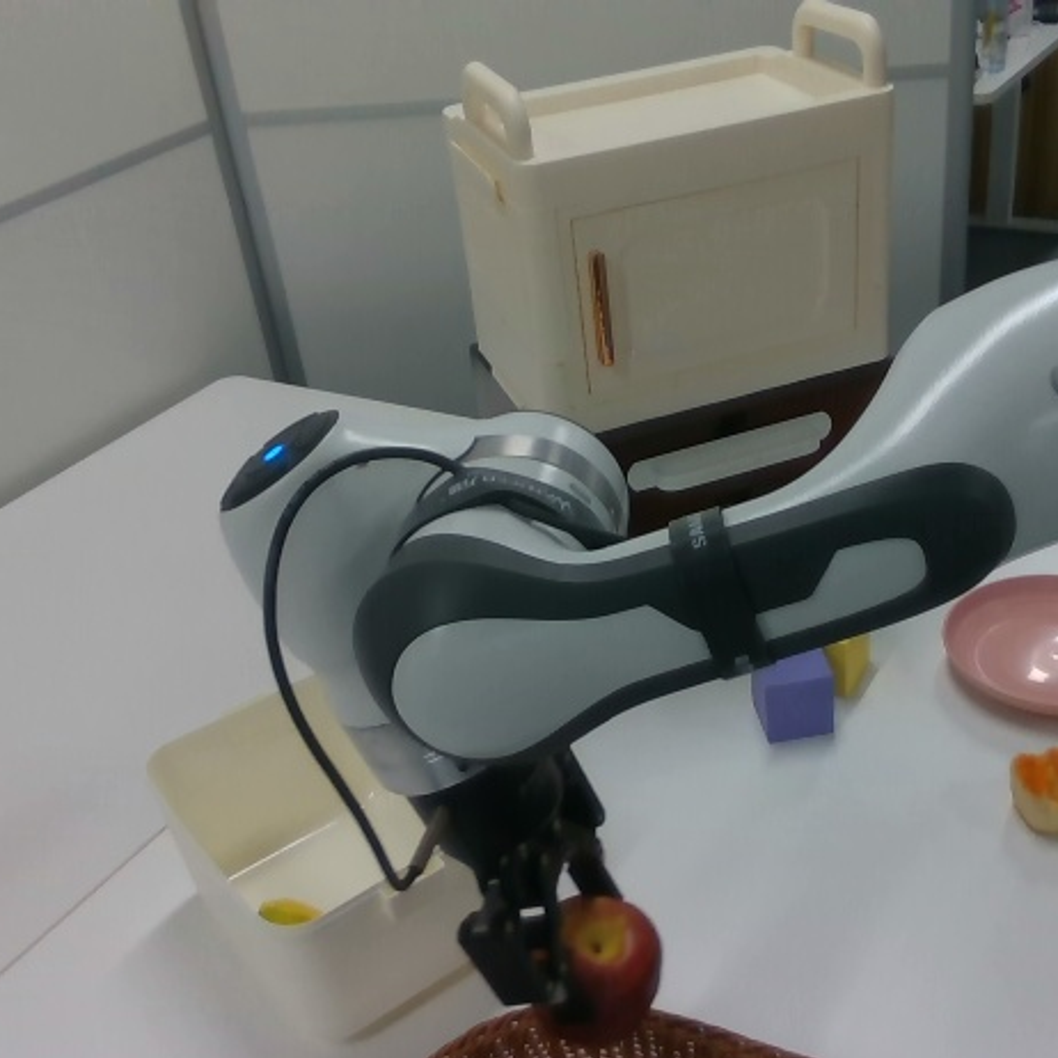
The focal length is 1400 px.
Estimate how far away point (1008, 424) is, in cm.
51.9
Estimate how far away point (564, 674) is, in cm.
52.9
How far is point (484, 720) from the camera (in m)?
0.53
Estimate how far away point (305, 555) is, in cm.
60.9
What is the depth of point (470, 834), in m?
0.70
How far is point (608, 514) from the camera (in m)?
0.61
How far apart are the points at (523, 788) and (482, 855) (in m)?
0.04
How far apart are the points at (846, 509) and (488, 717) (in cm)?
15.6
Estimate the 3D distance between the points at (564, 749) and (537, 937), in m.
0.11
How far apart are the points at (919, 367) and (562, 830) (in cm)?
33.8
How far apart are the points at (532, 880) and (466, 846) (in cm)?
4.6
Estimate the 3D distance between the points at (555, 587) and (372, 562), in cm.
13.1
